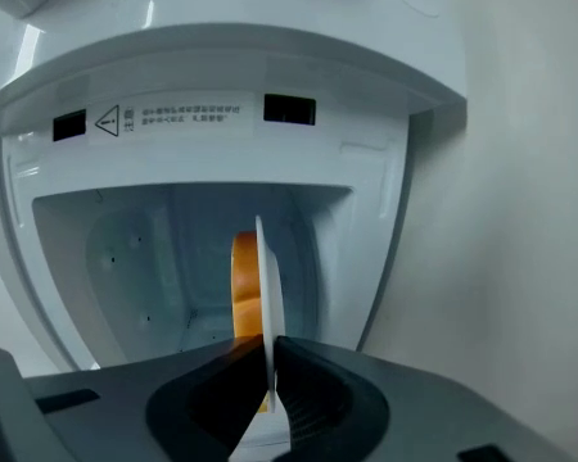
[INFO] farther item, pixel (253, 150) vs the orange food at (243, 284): orange food at (243, 284)
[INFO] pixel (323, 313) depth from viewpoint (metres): 0.13
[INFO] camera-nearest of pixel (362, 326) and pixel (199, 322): pixel (362, 326)
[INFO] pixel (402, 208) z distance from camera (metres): 0.12
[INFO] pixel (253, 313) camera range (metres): 0.10
